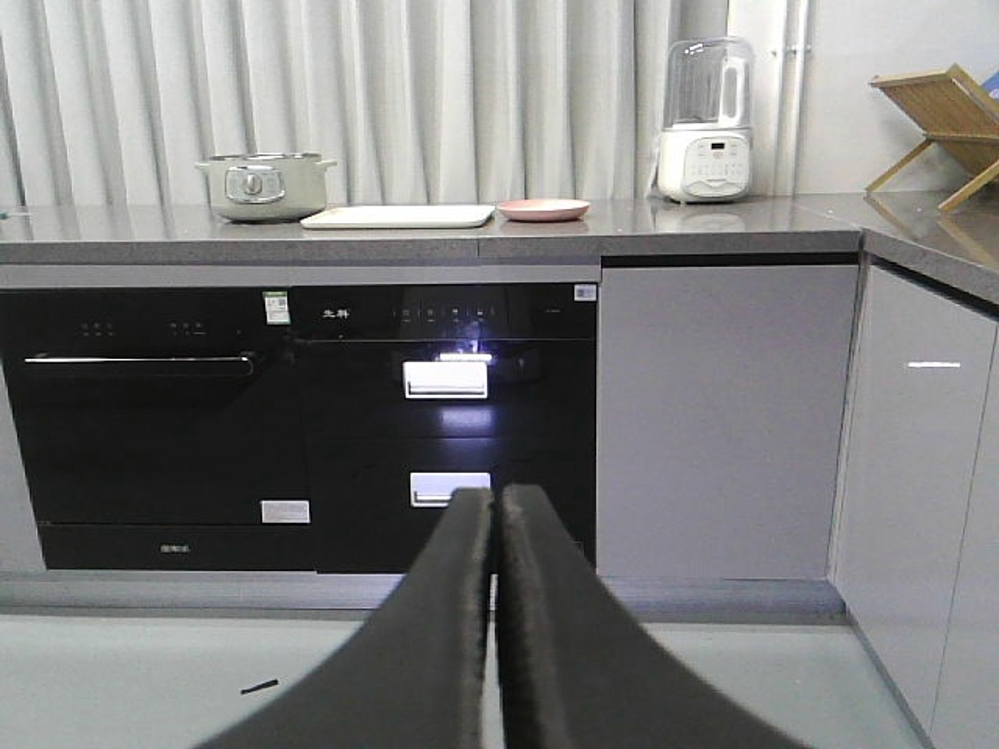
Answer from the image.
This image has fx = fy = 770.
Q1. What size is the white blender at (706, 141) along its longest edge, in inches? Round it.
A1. 15 inches.

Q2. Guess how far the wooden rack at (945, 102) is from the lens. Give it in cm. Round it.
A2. 163 centimeters.

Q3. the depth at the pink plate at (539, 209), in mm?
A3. 1580 millimeters.

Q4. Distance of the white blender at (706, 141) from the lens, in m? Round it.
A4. 1.76 meters.

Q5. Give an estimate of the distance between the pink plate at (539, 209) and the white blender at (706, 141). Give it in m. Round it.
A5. 0.47 meters.

